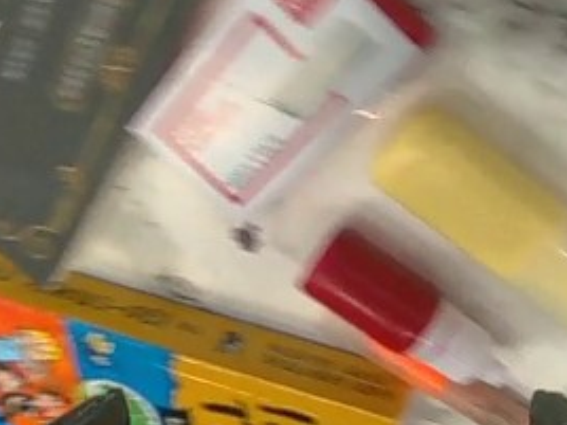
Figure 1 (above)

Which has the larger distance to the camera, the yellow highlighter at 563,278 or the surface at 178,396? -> surface at 178,396
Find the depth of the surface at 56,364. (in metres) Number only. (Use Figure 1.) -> 0.260
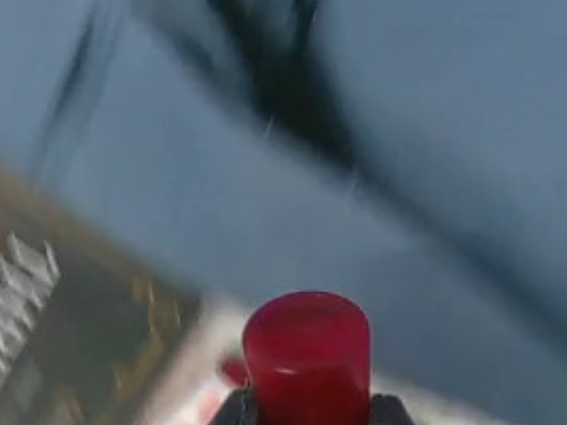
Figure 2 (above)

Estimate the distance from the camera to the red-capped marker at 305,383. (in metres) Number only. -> 0.122
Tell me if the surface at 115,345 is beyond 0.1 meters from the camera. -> Yes
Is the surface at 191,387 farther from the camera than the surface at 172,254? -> Yes
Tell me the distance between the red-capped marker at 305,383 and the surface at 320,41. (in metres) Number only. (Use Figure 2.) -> 0.095
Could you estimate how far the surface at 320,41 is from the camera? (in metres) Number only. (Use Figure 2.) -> 0.193
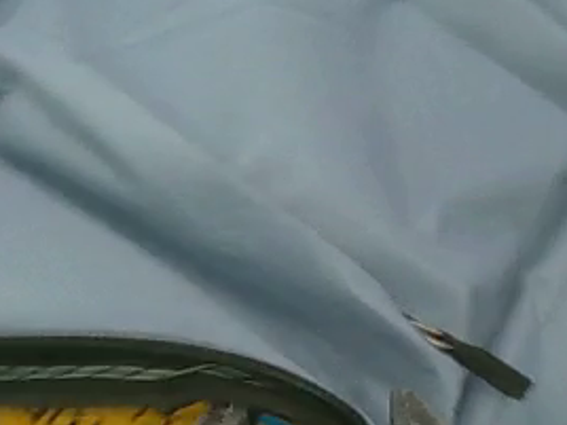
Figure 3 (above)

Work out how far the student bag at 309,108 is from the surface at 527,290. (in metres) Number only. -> 0.122
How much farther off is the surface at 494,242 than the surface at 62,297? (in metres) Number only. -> 0.059
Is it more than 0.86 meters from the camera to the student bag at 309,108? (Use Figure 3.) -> No
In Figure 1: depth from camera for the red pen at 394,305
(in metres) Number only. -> 0.208
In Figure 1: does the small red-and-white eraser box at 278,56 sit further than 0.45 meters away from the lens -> No
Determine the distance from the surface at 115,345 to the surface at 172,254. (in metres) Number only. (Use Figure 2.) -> 0.062
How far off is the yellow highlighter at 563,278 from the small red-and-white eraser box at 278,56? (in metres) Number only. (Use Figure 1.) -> 0.082
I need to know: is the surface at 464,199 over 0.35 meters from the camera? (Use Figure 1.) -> No
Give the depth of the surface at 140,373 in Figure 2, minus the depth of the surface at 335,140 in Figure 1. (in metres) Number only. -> 0.052
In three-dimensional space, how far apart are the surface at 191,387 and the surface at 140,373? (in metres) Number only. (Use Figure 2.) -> 0.016
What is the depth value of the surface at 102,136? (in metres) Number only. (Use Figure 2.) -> 0.200
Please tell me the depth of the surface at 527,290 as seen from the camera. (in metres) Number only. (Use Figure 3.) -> 0.351
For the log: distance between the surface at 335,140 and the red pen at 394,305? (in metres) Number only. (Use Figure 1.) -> 0.045
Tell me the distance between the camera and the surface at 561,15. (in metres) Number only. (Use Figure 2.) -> 0.178
